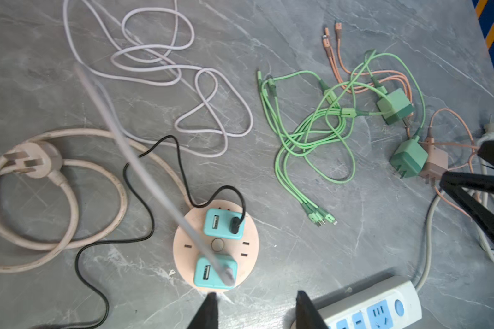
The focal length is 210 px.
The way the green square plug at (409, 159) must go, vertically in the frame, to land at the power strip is down.
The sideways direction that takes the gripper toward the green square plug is right.
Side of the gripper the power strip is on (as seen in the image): right
